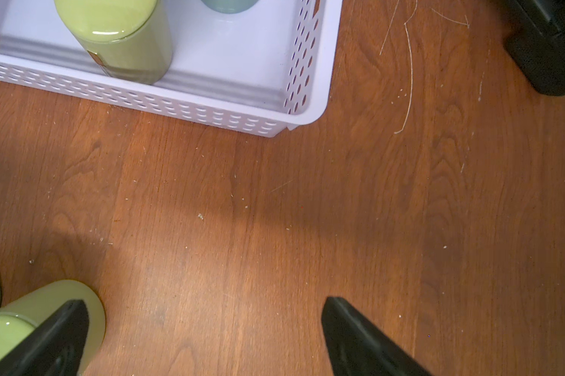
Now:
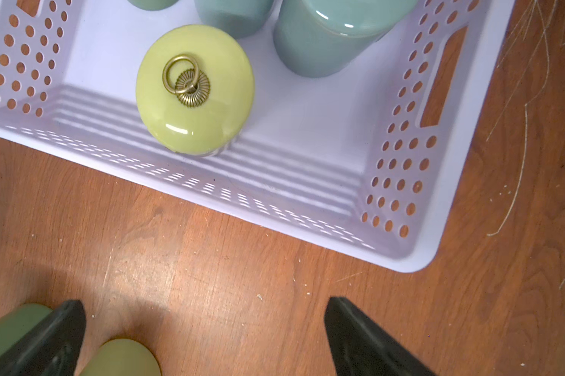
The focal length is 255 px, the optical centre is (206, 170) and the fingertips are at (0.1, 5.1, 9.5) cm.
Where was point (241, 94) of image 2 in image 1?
out of view
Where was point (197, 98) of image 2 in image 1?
out of view
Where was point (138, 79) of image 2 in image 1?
out of view
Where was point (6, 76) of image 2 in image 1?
out of view
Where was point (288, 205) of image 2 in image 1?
[219, 116]
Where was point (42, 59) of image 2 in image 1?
out of view
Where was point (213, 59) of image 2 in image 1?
out of view
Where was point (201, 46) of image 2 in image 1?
out of view
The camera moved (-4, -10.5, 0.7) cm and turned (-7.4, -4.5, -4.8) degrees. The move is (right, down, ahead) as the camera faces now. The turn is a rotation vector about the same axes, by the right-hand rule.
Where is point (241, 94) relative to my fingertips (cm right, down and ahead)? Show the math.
Same point in image 1: out of view, so can't triangulate
Depth by eye: about 16.0 cm
Right of the camera: about 2.2 cm
Down from the camera: about -4.5 cm
From the fingertips = (right, down, depth) - fingertips = (2.2, -4.5, 16.0) - (0.1, 5.1, 9.5) = (2.1, -9.6, 6.5) cm
Is that point where the fingertips would close? no
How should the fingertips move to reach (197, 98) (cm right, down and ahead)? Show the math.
Same point in image 1: out of view, so can't triangulate
Depth by eye: about 15.5 cm
Right of the camera: about -0.5 cm
Down from the camera: about -4.1 cm
From the fingertips = (right, down, depth) - fingertips = (-0.5, -4.1, 15.5) - (0.1, 5.1, 9.5) = (-0.6, -9.2, 6.0) cm
Is that point where the fingertips would close? no
